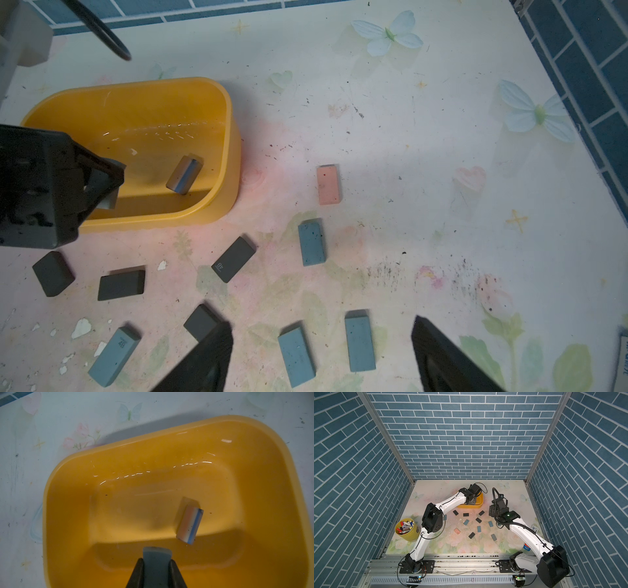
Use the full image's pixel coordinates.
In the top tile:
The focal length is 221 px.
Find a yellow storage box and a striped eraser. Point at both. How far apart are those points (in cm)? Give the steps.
Yellow storage box: at (226, 135), depth ≈ 23.8 cm
Striped eraser: at (184, 175), depth ≈ 27.5 cm
Gap across the image ≈ 7.6 cm
Depth gap = 27.5 − 23.8 = 3.7 cm
Distance = √(gap across the image² + depth gap²) = √(7.6² + 3.7²) = 8.5 cm
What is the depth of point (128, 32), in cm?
40.0
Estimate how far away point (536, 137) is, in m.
0.295
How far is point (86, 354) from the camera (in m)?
0.237
